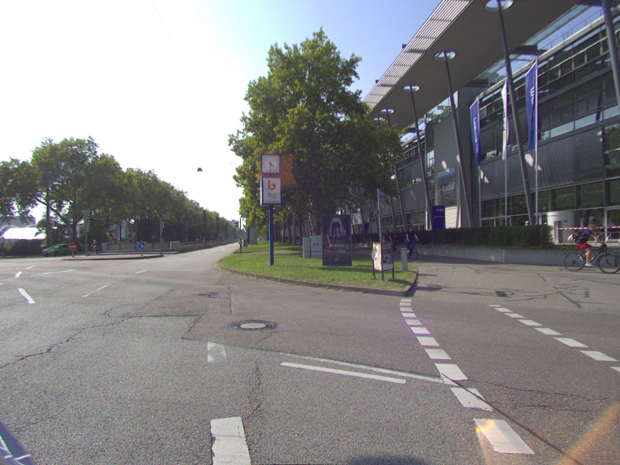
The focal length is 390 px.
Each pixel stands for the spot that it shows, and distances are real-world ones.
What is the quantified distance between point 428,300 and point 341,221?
882cm

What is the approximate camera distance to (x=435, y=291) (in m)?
11.1

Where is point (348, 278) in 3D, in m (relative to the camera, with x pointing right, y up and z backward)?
(1.26, -1.48, -12.87)

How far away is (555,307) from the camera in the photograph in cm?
886

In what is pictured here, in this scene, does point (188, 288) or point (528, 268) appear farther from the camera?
point (528, 268)

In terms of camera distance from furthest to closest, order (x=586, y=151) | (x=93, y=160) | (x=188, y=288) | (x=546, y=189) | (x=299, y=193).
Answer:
(x=93, y=160)
(x=546, y=189)
(x=586, y=151)
(x=299, y=193)
(x=188, y=288)

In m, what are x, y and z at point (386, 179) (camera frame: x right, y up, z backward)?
(5.88, 3.97, -30.00)

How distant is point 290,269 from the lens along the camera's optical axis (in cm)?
1681

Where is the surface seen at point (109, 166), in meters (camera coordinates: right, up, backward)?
(-29.12, 9.24, -55.22)

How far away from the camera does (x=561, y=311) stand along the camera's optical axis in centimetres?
827

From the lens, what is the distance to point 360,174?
2794 cm

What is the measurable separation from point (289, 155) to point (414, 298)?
61.5 ft

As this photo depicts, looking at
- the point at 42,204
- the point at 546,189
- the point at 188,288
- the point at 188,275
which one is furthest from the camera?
the point at 42,204

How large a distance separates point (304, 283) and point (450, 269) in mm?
7286

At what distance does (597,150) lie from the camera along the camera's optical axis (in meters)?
29.5

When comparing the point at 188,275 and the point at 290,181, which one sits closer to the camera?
the point at 188,275

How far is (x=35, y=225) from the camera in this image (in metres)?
55.1

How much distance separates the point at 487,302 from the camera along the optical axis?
374 inches

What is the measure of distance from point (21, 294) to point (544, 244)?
2086 cm

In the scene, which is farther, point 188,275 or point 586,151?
point 586,151

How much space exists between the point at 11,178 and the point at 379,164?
4883 centimetres

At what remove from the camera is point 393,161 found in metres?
34.3

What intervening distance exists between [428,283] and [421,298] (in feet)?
9.28
